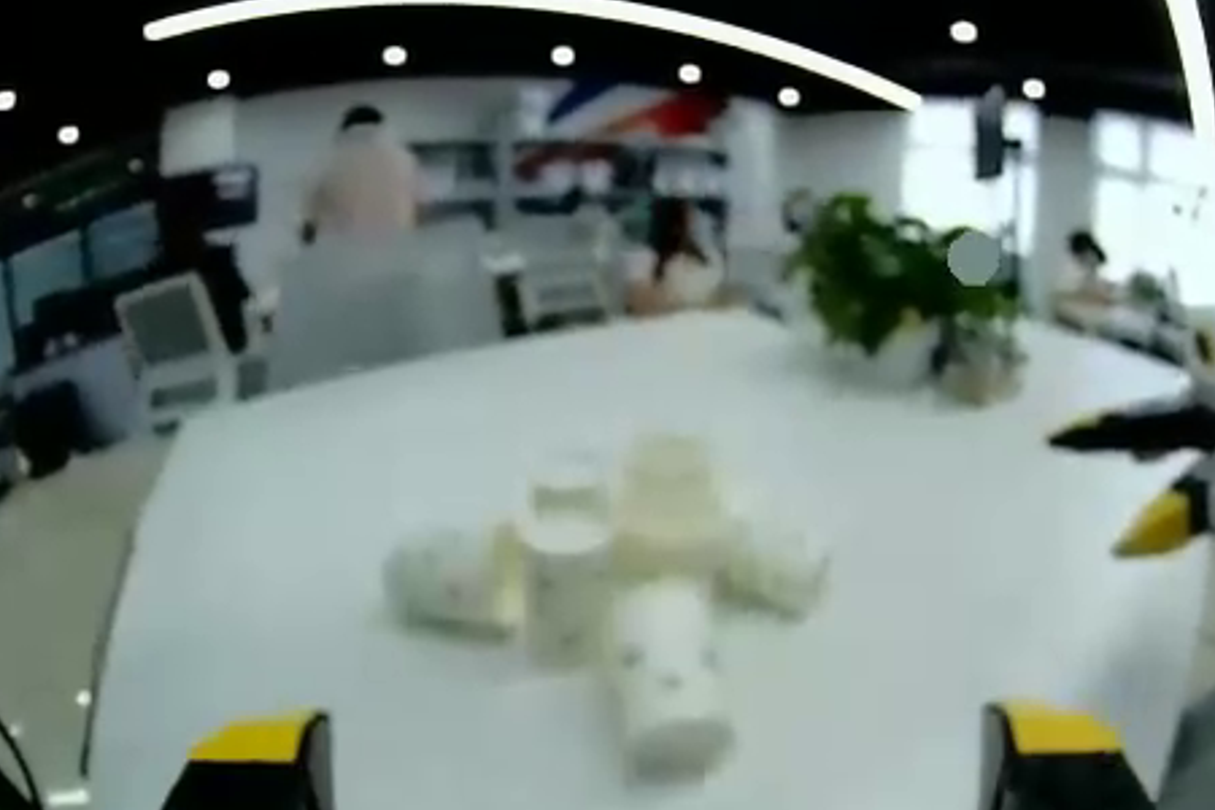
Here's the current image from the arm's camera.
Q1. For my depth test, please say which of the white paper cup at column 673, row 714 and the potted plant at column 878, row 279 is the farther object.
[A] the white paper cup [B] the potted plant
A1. B

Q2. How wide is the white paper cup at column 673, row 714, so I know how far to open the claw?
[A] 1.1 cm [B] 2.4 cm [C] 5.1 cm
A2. C

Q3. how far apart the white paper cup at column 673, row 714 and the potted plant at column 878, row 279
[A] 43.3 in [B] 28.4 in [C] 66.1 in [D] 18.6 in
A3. B

